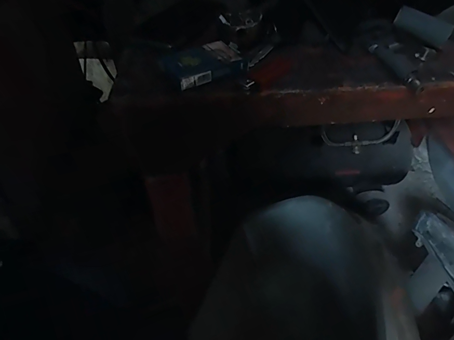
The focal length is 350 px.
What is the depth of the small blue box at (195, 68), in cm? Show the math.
Endpoints: (167, 74), (239, 53)
Physical span ≈ 8.3 cm
Span in the image = √((239 - 167)² + (74 - 53)²) = 75 px
Distance = focal length × physical span / span in the image = 350 × 8.3 / 75 = 38.7 cm
